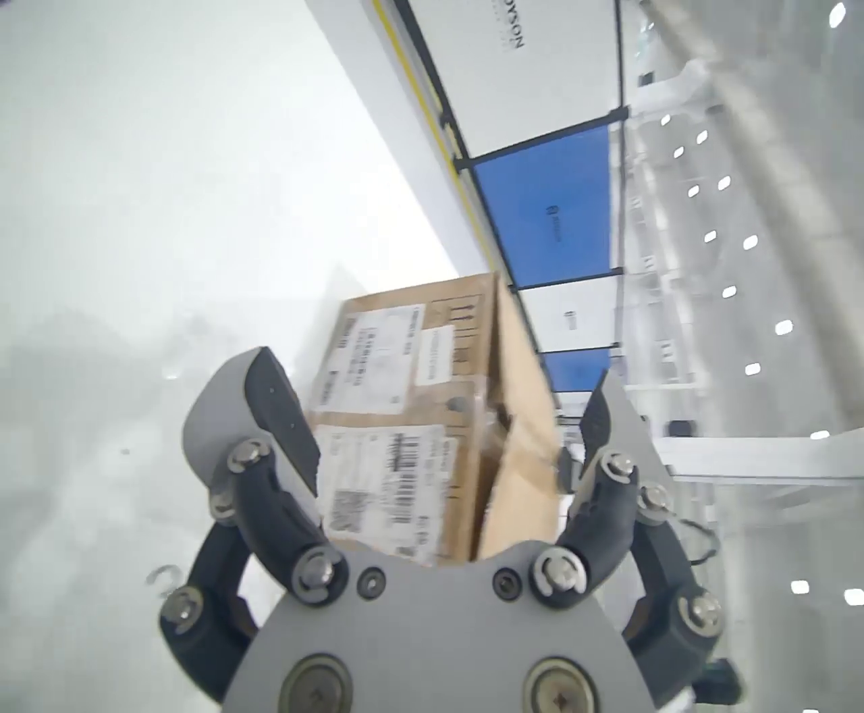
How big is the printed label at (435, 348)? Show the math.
Physical size ≈ 4.7 cm
Endpoints: (433, 383), (437, 327)
Size in pixels = √((437 − 433)² + (383 − 327)²) = 56 px
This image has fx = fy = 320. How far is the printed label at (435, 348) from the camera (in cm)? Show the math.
Distance = focal length × physical size / size in pixels = 320 × 4.7 / 56 = 26.9 cm
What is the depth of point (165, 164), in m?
0.19
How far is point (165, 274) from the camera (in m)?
0.19
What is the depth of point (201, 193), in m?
0.21
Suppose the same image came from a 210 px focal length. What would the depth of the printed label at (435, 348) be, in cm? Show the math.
Distance = focal length × physical size / size in pixels = 210 × 4.7 / 56 = 17.6 cm
